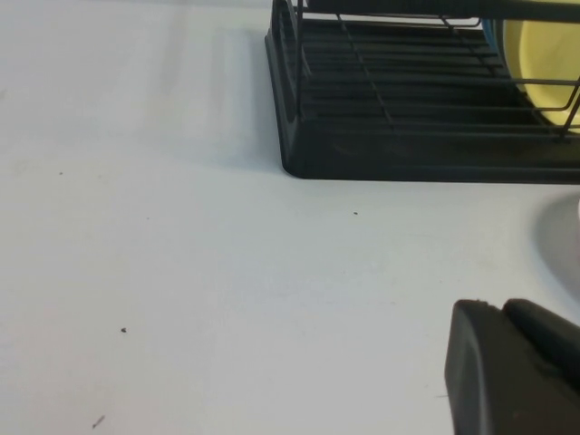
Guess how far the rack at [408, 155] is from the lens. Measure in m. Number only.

0.394

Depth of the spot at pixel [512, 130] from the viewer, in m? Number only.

0.416

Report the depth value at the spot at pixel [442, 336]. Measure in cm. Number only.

29.5

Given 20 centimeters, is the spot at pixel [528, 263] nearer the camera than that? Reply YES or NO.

NO

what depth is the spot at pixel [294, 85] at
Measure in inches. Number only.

15.8

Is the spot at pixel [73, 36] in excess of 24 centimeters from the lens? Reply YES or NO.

YES

